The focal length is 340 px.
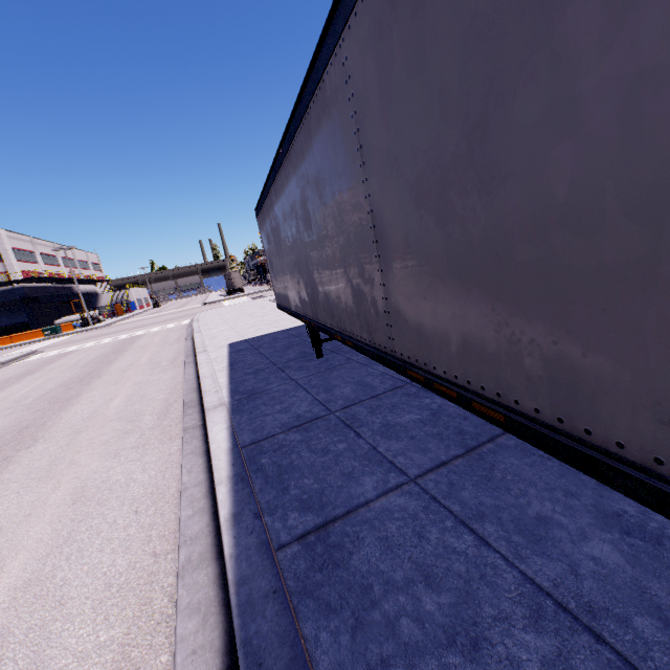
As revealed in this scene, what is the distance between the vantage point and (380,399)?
4.60 m

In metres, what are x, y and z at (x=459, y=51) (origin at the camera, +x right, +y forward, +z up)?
(0.56, 1.50, 1.27)

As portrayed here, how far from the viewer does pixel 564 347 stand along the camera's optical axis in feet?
4.52

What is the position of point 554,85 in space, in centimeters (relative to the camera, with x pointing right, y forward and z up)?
(76, 116, 87)

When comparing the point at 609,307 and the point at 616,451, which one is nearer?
the point at 609,307

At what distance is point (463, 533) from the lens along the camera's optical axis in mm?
2279

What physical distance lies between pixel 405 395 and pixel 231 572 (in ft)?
9.58

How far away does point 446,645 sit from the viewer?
1.67 m

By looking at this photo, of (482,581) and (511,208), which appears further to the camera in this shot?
(482,581)

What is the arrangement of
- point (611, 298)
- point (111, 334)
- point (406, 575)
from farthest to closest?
point (111, 334) > point (406, 575) > point (611, 298)

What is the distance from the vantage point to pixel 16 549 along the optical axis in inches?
137

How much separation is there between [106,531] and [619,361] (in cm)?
451

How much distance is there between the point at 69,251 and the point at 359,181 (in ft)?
275

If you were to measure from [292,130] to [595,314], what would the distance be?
13.3ft

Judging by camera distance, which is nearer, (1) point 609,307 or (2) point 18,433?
(1) point 609,307

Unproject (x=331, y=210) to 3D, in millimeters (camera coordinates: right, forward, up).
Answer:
(-39, 3588, 1329)

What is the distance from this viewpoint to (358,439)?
146 inches

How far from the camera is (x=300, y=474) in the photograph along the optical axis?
329 centimetres

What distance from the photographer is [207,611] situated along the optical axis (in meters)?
2.31

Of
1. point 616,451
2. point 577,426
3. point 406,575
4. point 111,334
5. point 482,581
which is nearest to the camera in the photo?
point 616,451

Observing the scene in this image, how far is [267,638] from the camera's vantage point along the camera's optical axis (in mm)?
1853

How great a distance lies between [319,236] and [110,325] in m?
45.8

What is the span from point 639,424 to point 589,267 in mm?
579
